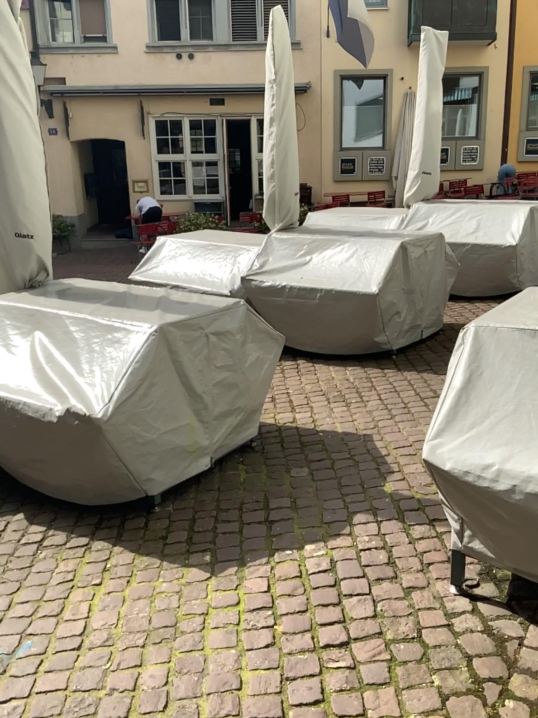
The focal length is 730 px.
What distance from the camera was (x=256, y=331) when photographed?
3838 millimetres

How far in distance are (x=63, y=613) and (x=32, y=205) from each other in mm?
2147

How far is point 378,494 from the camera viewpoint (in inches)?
129

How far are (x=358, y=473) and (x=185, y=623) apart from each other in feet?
4.29

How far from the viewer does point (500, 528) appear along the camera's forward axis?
2.12 m

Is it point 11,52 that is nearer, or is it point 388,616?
point 388,616

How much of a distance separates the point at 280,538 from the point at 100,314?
137 cm

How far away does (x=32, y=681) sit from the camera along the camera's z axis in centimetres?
231

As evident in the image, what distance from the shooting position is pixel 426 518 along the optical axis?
119 inches

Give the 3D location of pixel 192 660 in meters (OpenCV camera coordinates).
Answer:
(-0.24, 0.95, 2.30)

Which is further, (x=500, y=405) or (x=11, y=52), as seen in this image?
(x=11, y=52)

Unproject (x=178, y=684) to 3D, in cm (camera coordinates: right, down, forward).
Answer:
(-27, 98, 220)

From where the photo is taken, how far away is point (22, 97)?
12.2 ft

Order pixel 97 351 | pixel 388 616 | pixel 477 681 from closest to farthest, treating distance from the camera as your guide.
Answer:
pixel 477 681, pixel 388 616, pixel 97 351

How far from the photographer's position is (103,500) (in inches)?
133

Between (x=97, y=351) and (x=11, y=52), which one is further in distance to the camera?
(x=11, y=52)

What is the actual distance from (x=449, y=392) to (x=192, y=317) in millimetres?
1587

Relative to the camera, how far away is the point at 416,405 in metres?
4.39

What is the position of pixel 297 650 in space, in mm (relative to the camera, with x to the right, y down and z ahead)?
(89, 915, 2280)

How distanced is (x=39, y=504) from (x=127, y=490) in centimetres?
66

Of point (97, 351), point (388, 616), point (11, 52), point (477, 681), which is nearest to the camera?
point (477, 681)

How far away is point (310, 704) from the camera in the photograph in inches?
80.9

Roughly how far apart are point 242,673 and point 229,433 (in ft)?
5.49
